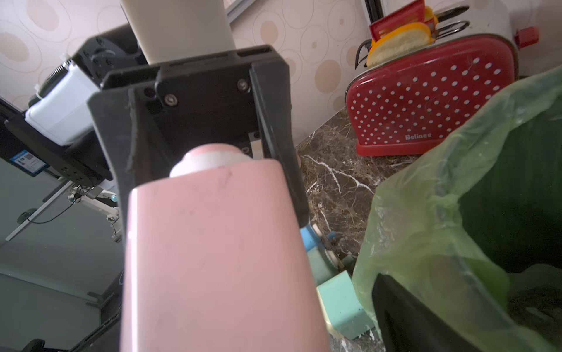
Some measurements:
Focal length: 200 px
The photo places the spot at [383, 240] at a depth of one hundred fifty-six millimetres.
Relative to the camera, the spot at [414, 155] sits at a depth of four hundred thirty-two millimetres.
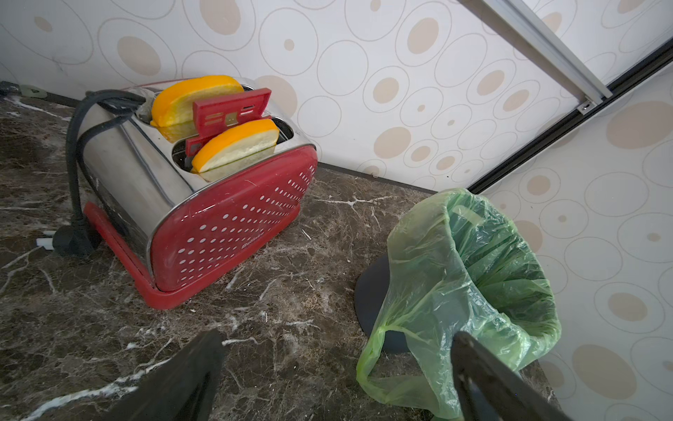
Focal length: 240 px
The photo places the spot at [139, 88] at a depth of two hundred twenty-seven millimetres.
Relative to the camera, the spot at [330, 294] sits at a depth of four hundred thirty-nine millimetres.
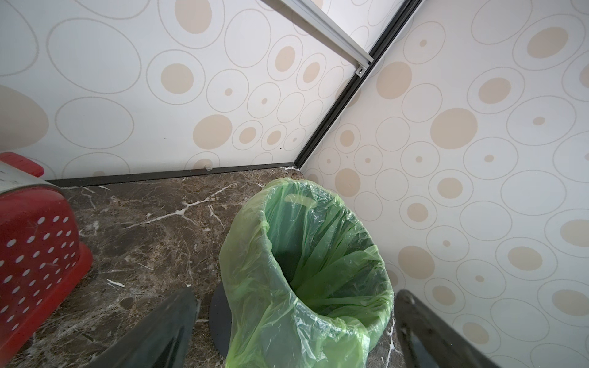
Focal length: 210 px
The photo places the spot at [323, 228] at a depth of three hundred fifty-six millimetres.
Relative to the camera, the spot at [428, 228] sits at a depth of six hundred forty-six millimetres.
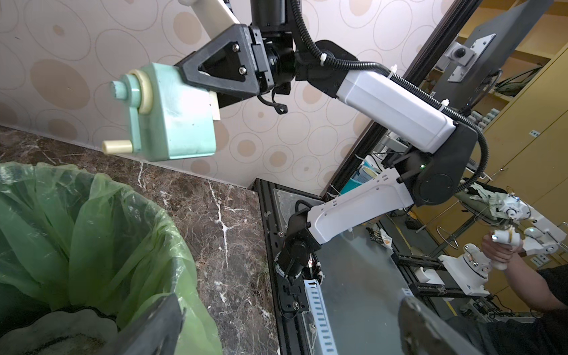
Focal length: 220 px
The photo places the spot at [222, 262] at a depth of four hundred eighty-nine millimetres.
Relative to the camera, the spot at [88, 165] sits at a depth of five hundred eleven millimetres.
